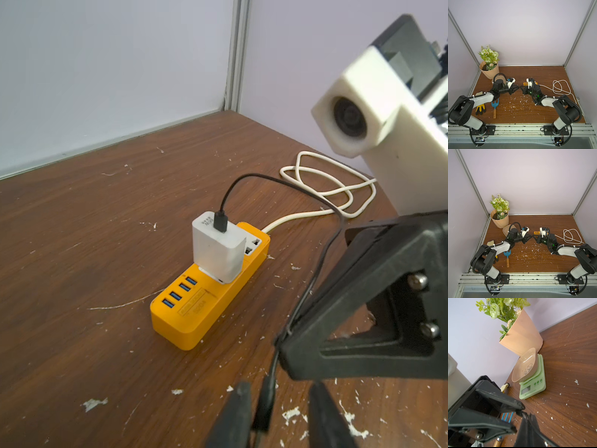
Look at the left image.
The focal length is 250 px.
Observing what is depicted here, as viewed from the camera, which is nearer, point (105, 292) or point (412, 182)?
point (412, 182)

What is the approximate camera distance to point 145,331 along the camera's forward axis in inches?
10.18

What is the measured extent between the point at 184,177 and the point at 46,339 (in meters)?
0.283

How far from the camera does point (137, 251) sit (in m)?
0.331

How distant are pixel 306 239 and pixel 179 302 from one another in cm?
21.4

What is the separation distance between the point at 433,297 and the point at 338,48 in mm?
591

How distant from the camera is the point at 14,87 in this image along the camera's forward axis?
0.399 meters

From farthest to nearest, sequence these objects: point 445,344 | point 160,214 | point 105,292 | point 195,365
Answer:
point 160,214 → point 105,292 → point 195,365 → point 445,344

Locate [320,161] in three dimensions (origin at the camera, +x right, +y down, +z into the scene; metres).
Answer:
(0.235, -0.138, 0.580)

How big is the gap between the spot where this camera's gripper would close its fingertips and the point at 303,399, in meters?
0.163

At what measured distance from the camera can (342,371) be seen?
8.8 cm

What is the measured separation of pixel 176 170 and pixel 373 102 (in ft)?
1.337

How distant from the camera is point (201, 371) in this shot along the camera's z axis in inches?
9.10

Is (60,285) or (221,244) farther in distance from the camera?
(60,285)

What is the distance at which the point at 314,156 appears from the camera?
0.593 meters

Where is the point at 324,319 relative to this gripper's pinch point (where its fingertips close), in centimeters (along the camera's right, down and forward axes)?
(1.9, -2.3, 0.1)

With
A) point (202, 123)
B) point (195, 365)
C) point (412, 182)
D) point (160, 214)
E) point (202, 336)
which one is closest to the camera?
point (412, 182)

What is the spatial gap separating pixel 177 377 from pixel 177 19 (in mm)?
569

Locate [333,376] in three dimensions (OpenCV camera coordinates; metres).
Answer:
(0.042, 0.056, 0.088)

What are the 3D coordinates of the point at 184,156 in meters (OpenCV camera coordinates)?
(-0.069, -0.116, 0.513)

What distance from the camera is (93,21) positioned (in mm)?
432

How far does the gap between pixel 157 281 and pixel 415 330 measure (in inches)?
10.25

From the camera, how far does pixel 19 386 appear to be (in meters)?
0.225

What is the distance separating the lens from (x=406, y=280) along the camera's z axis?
3.55 inches

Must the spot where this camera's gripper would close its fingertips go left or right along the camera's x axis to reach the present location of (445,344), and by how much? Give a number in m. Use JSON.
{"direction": "right", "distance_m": 0.070}

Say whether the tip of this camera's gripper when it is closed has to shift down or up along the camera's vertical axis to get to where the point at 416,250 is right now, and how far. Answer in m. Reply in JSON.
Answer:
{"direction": "up", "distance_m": 0.048}

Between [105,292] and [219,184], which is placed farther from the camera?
[219,184]
